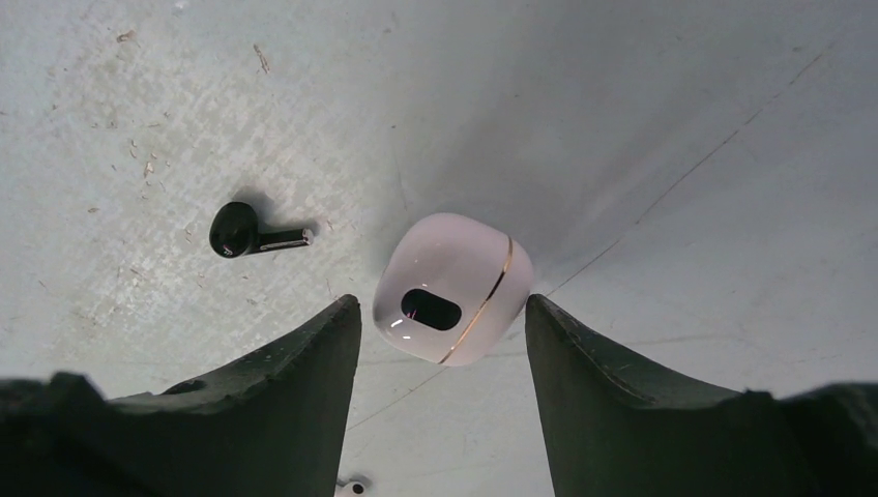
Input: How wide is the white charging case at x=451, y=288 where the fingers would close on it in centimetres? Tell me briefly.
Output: Probably around 4.2 cm.
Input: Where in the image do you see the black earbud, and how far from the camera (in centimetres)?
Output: x=255, y=233, 14.7 cm
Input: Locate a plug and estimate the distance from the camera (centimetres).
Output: I can't see the plug here.
